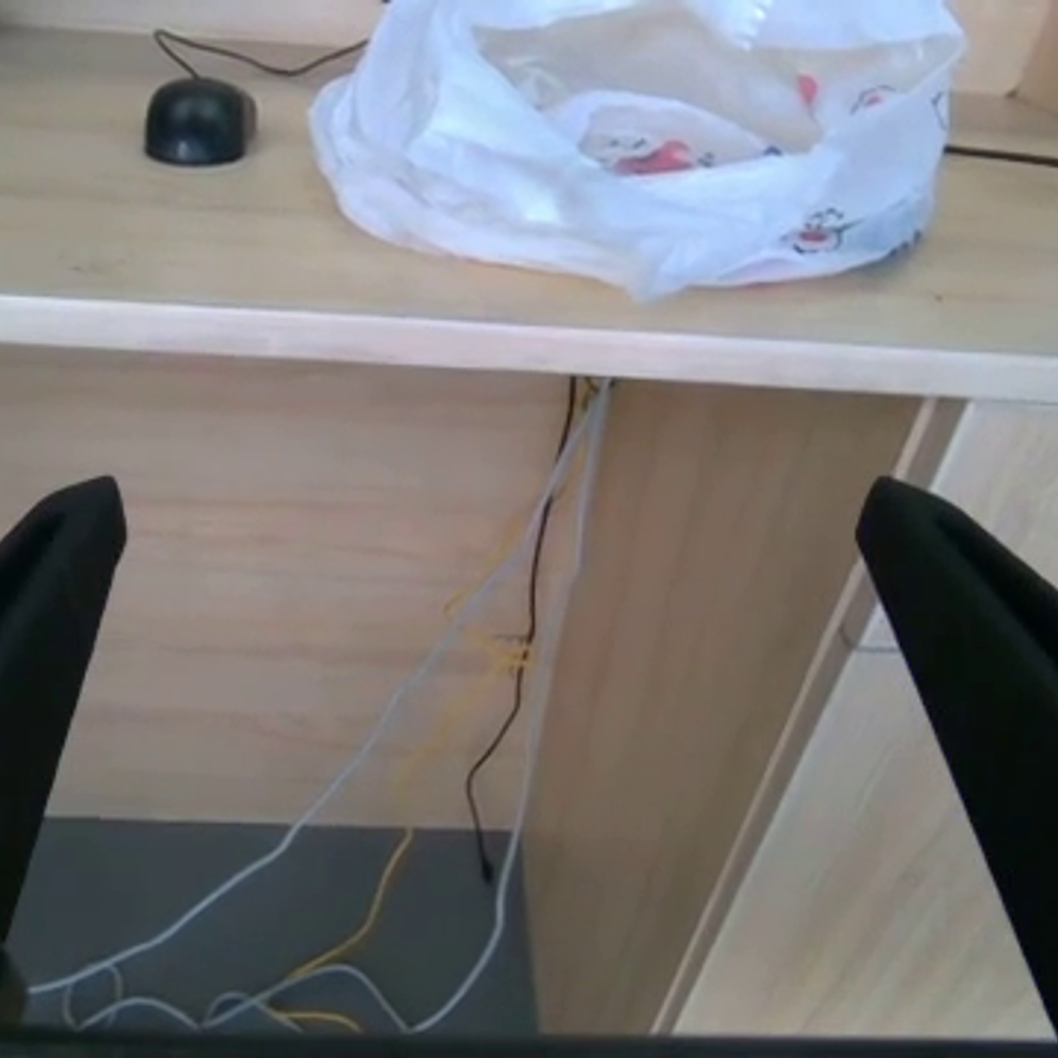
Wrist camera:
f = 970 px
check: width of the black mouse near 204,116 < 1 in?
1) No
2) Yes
1
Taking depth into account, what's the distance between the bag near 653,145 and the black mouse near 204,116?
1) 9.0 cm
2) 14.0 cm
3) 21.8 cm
3
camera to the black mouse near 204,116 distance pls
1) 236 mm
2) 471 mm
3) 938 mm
2
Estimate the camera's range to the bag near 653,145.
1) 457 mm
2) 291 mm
1
